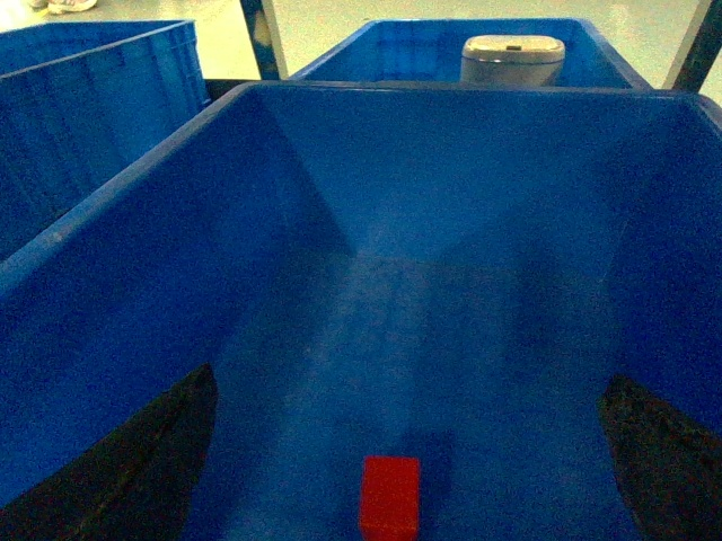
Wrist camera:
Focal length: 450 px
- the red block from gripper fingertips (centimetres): 17.0
